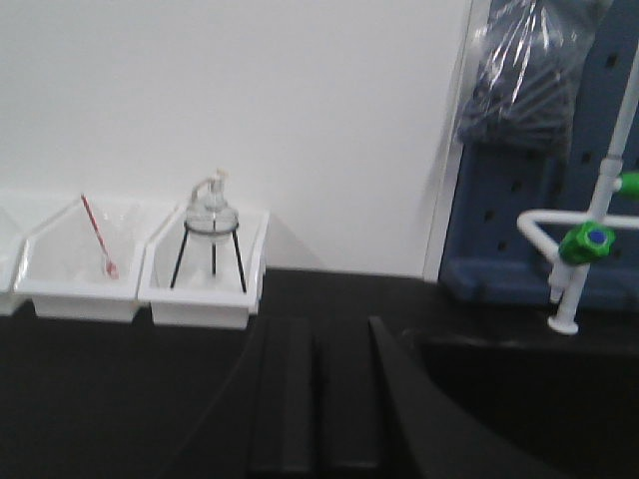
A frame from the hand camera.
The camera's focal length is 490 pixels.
| the spot at (106, 167) depth estimate | 82.9 cm. |
| distance from camera to the spot at (485, 104) | 73.0 cm. |
| Euclidean the spot at (150, 44)–the spot at (485, 104) | 51.2 cm. |
| further back: the spot at (124, 451) or the spot at (163, 102) | The spot at (163, 102). |
| the spot at (174, 107) → the spot at (163, 102) length | 1.8 cm. |
